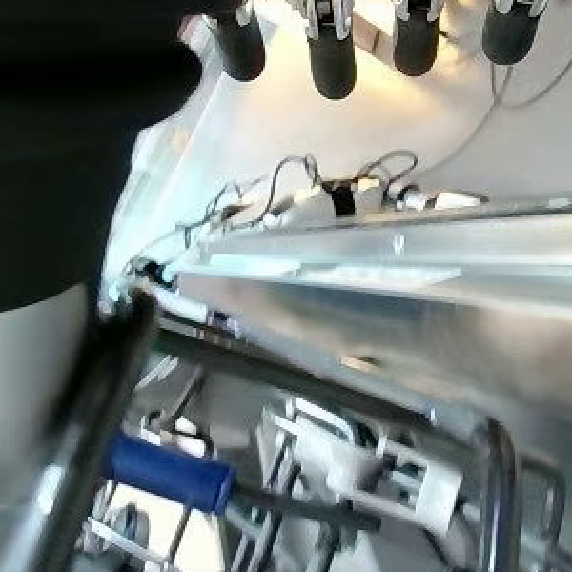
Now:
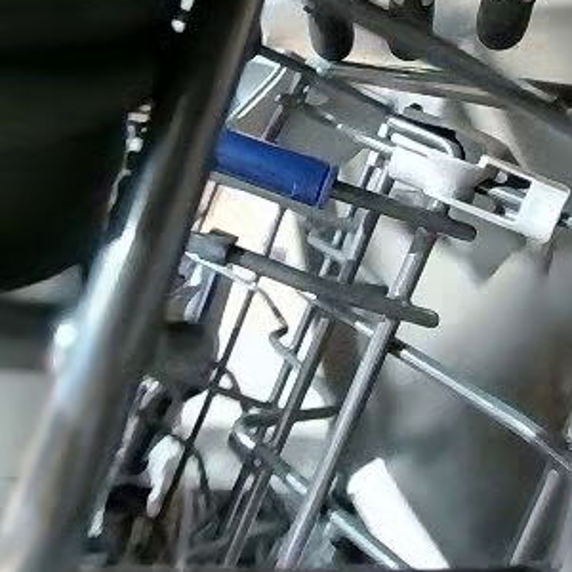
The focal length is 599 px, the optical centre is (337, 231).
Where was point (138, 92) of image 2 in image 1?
on the gripper
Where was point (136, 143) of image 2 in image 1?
moved
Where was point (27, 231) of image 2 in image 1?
on the gripper
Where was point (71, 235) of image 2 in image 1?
on the gripper
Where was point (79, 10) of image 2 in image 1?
on the gripper
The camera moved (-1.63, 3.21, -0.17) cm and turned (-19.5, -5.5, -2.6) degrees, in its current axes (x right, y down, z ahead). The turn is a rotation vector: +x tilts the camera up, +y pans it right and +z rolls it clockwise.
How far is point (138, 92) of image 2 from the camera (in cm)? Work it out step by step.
Same point in image 1: it moves with the camera, so can't triangulate
Estimated depth ≈ 6.7 cm
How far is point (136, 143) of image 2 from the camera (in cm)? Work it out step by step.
Same point in image 1: it moved, so can't triangulate
Estimated depth ≈ 7.2 cm
